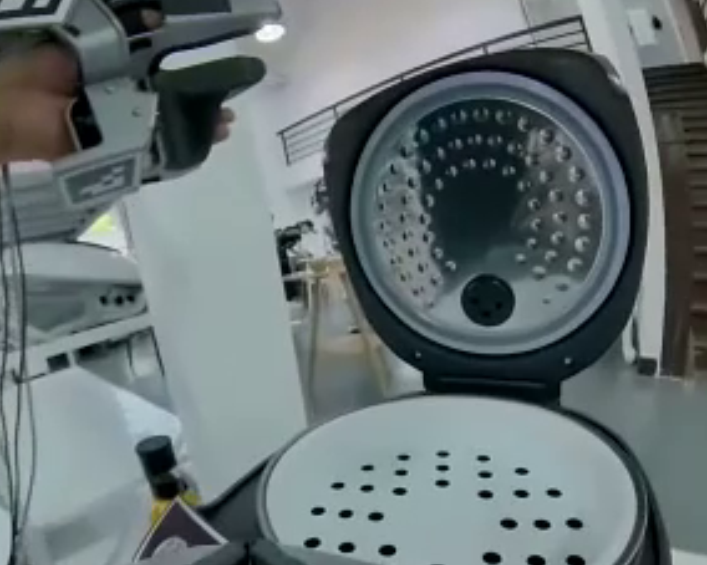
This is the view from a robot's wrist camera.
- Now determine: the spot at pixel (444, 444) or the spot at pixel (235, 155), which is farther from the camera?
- It would be the spot at pixel (235, 155).
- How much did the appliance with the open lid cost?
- Can't tell from the photo.
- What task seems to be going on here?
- Possibly using a cooker with its lid open.
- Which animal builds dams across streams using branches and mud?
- The beaver.
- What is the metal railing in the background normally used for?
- It is normally used to keep people from falling off a raised edge or stairway.
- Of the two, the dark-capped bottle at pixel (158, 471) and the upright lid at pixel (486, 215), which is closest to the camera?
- I'd say the dark-capped bottle.
